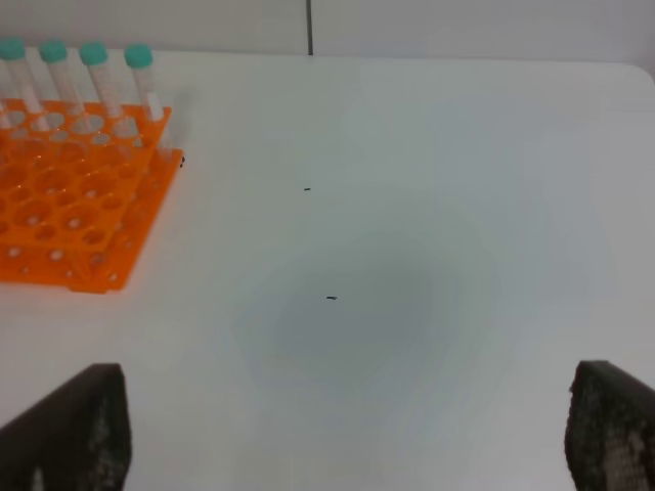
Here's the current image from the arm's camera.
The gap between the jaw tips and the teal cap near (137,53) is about 0.427 m.
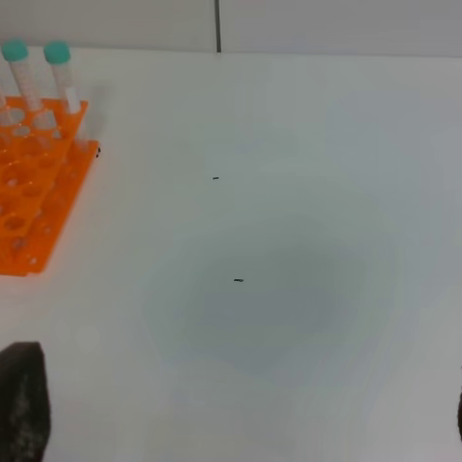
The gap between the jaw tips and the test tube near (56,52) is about 0.426 m.
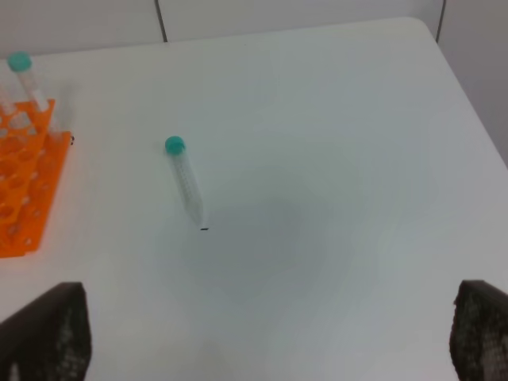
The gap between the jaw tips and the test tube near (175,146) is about 0.429 m.
